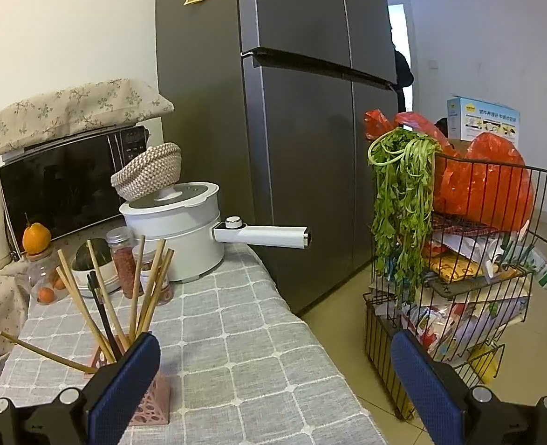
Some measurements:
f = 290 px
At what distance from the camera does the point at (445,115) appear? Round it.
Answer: Around 218 centimetres.
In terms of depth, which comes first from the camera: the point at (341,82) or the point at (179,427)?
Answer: The point at (179,427) is closer.
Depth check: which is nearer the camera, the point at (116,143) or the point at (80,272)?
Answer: The point at (80,272) is closer to the camera.
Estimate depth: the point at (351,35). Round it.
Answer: That's 83 centimetres.
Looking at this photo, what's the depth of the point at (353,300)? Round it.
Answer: About 101 centimetres.
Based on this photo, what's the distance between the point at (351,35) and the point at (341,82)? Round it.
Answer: About 21 centimetres apart.
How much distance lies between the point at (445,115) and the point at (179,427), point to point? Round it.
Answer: About 285 centimetres apart.
